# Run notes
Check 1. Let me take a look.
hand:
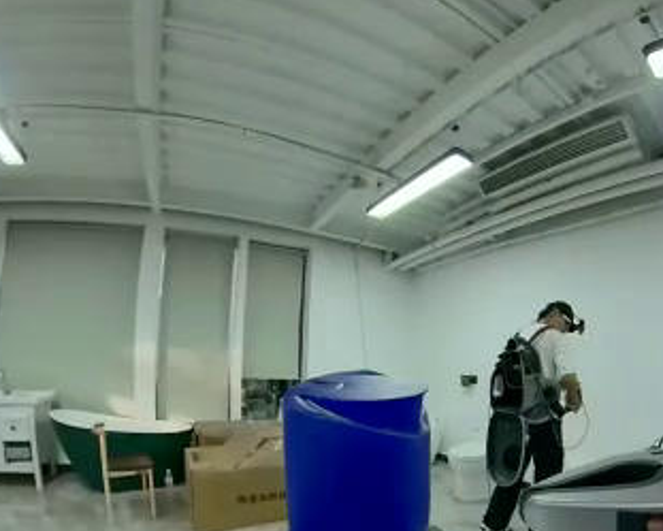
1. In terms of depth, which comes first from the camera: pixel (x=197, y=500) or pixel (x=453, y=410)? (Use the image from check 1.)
pixel (x=197, y=500)
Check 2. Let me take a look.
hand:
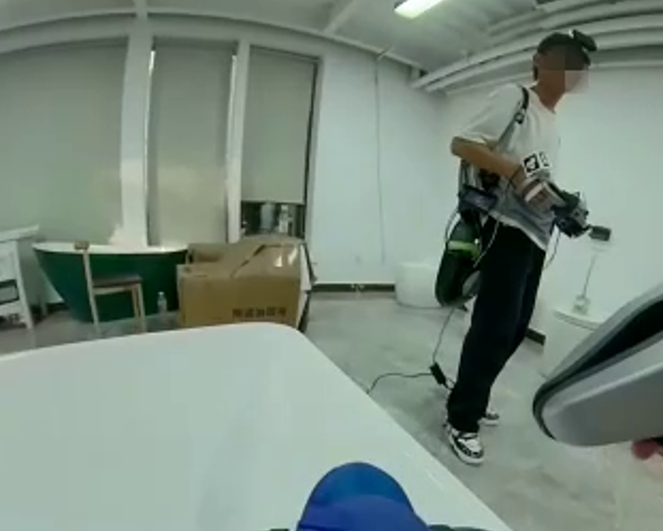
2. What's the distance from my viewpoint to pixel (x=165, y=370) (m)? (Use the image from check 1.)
3.25
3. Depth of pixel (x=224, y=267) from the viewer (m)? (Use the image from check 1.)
3.84
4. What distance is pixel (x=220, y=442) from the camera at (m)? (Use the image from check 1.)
2.48
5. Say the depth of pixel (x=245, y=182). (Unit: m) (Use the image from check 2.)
3.58
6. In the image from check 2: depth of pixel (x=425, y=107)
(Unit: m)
3.98
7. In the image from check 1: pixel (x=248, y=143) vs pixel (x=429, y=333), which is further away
pixel (x=429, y=333)
